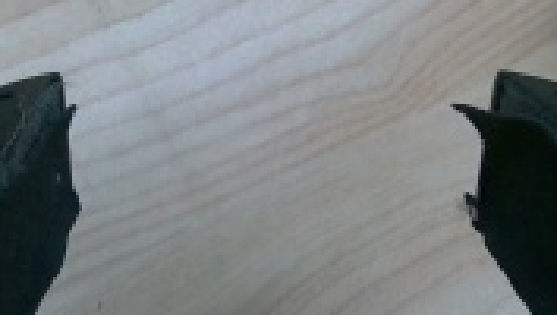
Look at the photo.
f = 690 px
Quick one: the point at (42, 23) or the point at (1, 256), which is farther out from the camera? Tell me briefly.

The point at (42, 23) is the farther one.

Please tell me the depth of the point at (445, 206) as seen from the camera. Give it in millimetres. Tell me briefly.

Roughly 169 mm from the viewpoint.

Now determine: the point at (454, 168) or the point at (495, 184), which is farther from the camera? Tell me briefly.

I'd go with the point at (454, 168).

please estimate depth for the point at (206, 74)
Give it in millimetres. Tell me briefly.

About 170 mm.

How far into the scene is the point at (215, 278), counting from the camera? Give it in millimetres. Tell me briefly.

Looks like 150 mm.

